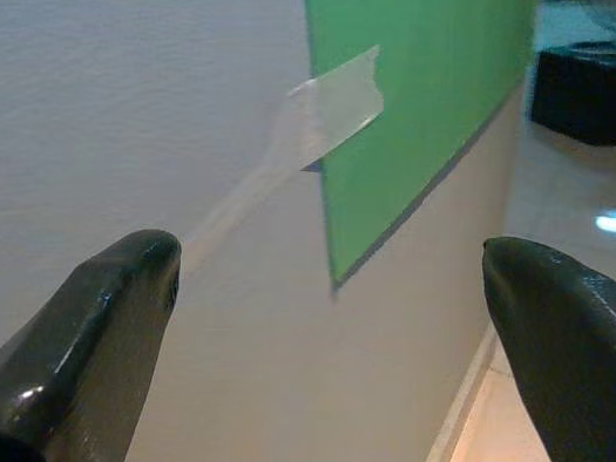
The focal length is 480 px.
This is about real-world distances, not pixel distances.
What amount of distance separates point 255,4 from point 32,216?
13.8 centimetres

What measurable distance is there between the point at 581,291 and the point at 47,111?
16.2 cm

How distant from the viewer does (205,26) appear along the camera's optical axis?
20.2 cm

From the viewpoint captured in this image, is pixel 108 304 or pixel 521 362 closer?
pixel 108 304

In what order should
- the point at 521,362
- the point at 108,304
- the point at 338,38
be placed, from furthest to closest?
the point at 338,38, the point at 521,362, the point at 108,304

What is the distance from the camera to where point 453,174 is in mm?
571

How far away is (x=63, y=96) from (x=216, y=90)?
2.85 inches

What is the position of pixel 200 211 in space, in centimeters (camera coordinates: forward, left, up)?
(22.7, 5.1, 0.9)

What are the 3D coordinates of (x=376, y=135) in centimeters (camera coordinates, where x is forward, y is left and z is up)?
(35.8, -5.1, 7.1)

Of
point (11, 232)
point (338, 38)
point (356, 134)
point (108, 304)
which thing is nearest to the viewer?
point (108, 304)

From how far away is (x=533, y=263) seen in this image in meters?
0.085

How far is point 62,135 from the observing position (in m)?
0.163

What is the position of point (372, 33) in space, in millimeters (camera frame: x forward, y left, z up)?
(316, -44, 132)

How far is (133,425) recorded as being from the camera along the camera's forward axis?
80 millimetres

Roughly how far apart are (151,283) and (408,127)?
14.12 inches

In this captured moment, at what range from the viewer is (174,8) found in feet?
0.613

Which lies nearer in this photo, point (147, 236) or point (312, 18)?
point (147, 236)

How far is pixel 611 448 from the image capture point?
0.065 m

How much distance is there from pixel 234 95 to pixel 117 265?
6.54 inches

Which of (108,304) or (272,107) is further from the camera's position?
(272,107)

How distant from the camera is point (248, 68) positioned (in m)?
0.229

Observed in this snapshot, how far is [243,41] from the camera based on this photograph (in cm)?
22.3

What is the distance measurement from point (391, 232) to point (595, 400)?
0.375 meters
